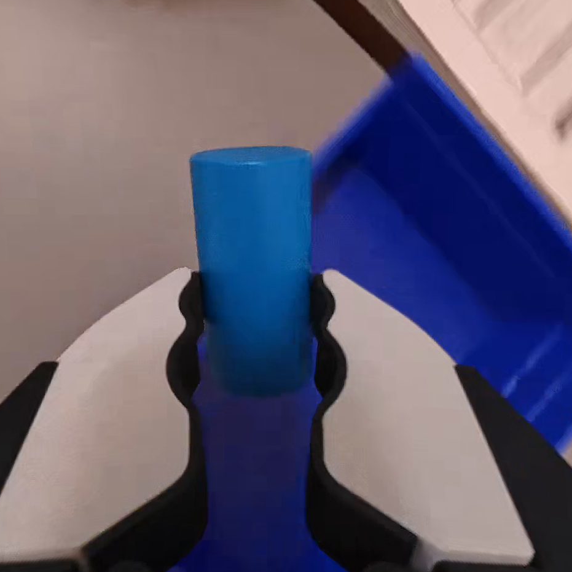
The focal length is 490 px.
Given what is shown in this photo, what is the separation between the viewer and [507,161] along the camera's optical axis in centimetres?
25.4

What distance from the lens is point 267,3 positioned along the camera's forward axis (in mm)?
314

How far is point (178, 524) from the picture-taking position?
2.77 inches

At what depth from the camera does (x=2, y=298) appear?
28.4cm

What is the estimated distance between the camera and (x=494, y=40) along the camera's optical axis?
0.359 m

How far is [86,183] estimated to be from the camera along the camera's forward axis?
0.292m

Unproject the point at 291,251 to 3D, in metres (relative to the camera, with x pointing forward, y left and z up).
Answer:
(0.124, -0.001, 0.008)

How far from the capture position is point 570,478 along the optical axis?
0.242 feet

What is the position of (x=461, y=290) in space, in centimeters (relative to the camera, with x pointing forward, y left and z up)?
(37.0, -12.6, -0.4)

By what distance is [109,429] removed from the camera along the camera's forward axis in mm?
77

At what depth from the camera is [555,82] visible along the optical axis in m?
0.375
